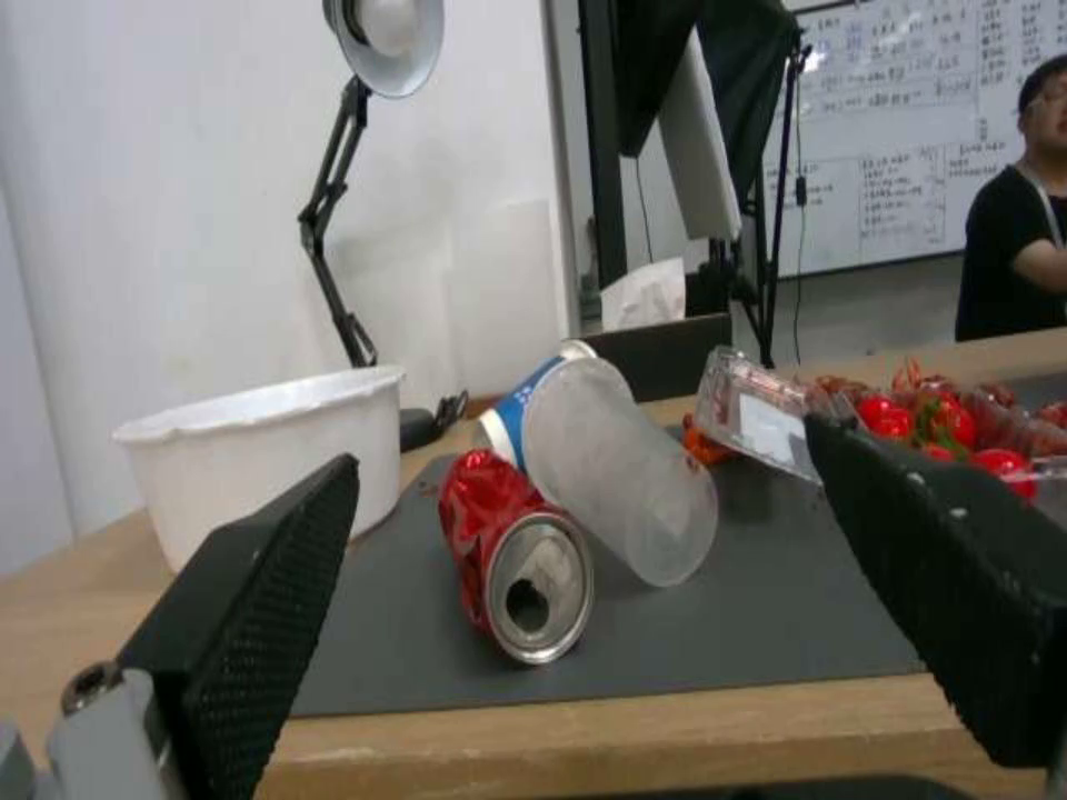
farther from viewpoint the can at pixel 520,551 vs the large white bowl: the large white bowl
the can at pixel 520,551 - width: 0.064 m
